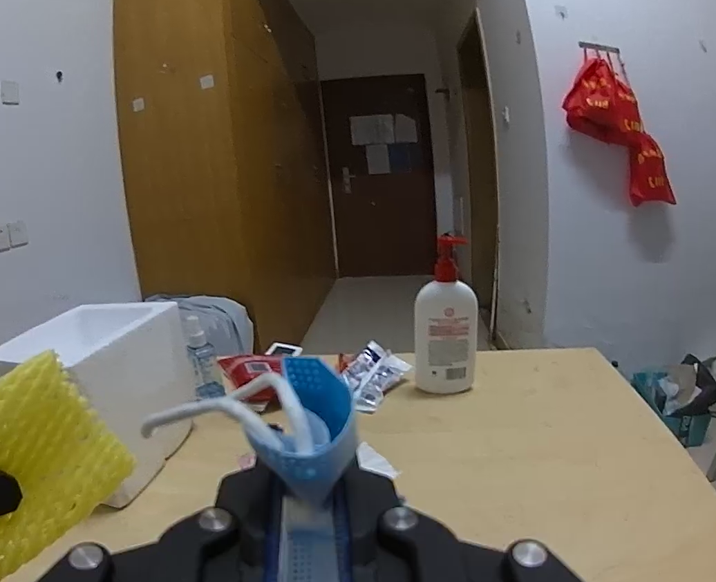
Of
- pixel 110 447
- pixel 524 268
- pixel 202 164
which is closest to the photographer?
pixel 110 447

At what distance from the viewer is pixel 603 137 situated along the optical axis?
1.383 m

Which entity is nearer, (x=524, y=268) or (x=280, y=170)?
(x=524, y=268)

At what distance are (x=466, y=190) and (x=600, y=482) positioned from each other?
301.9 cm

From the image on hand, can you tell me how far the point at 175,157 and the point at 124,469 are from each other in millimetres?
1828

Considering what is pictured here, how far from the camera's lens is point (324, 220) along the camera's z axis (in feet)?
12.575

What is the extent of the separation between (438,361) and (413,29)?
4.186 m

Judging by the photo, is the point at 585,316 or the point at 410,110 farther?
the point at 410,110

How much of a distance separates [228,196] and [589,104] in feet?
4.962

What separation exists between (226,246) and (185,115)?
63.1cm

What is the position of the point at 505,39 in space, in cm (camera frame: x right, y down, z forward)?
(74.2, -121.4, 169.9)

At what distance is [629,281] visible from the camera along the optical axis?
1.558 m

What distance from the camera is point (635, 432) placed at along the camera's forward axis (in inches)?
15.84

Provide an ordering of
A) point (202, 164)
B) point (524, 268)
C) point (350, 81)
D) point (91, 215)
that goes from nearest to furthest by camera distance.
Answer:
point (91, 215) → point (202, 164) → point (524, 268) → point (350, 81)

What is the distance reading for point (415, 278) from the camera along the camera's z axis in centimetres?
417.2

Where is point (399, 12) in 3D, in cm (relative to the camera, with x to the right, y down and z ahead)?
(45.2, -254.7, 325.3)

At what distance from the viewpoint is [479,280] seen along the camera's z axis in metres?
3.141

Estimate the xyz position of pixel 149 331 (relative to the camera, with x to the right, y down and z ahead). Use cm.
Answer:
(-21.0, 3.9, 39.0)

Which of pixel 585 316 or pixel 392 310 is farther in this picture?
pixel 392 310

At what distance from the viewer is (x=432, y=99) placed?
3.858 meters

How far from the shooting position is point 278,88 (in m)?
2.404

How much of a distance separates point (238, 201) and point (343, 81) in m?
2.788

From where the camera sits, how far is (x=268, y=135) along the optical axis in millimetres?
2185
